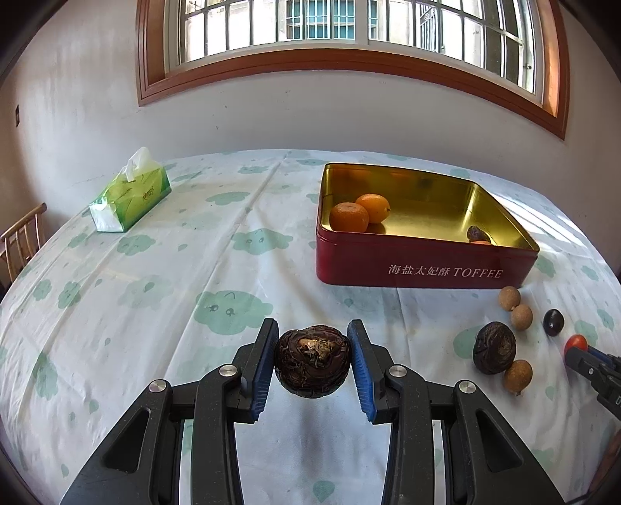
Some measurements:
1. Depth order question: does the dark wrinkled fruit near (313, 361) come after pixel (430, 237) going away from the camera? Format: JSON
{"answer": false}
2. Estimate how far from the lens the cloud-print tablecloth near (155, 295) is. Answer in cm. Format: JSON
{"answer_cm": 18.8}
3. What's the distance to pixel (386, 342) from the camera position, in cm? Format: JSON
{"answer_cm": 15.7}
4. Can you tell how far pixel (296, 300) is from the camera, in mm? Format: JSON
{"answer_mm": 188}
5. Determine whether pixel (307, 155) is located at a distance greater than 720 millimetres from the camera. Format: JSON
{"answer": false}
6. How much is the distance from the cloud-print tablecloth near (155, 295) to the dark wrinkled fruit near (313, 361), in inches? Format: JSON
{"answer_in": 6.8}
